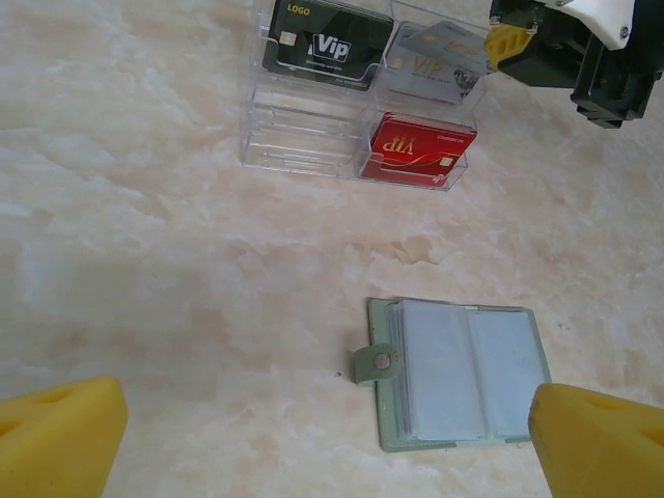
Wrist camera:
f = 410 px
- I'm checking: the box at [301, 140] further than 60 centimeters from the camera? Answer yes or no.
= no
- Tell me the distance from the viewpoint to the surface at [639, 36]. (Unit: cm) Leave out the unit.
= 20.1
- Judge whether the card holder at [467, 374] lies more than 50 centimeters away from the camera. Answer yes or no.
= no
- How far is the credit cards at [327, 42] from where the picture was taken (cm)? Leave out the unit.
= 29.8
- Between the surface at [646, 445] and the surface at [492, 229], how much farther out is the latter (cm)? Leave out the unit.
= 32.5
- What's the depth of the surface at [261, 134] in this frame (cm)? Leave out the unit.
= 33.8
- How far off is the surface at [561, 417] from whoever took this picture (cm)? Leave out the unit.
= 8.3
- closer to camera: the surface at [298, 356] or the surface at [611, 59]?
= surface at [611, 59]
